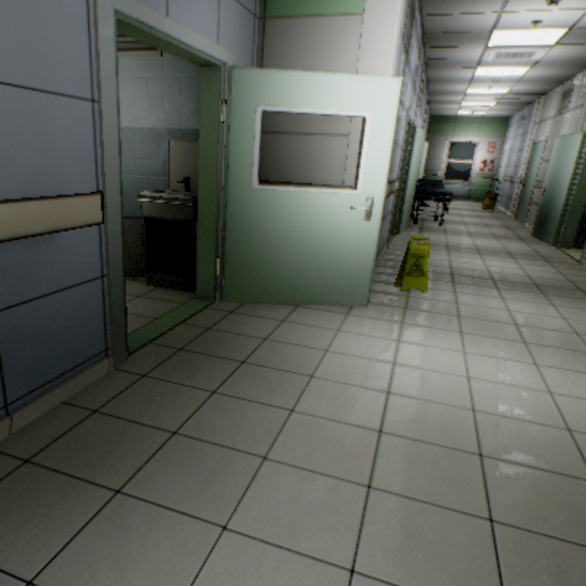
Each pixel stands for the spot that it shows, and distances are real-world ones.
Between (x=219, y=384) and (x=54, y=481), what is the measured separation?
120cm

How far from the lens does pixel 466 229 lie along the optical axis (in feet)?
38.4

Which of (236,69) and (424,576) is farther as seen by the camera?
(236,69)

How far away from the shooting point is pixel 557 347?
4180 millimetres

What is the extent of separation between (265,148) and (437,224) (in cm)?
820

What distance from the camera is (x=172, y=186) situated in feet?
17.0

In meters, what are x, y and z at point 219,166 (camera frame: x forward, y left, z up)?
(4.22, 0.68, 1.12)

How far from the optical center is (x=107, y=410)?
2484mm

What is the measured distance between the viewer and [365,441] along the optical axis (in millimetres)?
2477

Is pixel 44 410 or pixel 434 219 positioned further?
pixel 434 219

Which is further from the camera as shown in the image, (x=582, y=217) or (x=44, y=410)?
(x=582, y=217)

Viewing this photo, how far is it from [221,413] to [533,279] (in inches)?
221

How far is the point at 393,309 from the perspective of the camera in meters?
4.85

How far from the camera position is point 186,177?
16.1 ft

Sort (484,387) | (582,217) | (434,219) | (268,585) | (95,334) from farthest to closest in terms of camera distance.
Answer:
(434,219), (582,217), (484,387), (95,334), (268,585)

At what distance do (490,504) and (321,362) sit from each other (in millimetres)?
1527

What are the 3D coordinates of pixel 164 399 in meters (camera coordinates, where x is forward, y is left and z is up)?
(2.67, 0.77, -0.63)

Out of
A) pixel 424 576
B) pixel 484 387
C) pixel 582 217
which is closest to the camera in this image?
pixel 424 576

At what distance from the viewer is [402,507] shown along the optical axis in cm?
201

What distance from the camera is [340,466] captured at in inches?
88.3

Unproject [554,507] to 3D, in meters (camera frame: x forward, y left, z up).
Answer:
(2.14, -1.13, -0.95)

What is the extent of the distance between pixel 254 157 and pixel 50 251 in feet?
7.46

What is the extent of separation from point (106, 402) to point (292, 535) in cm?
138
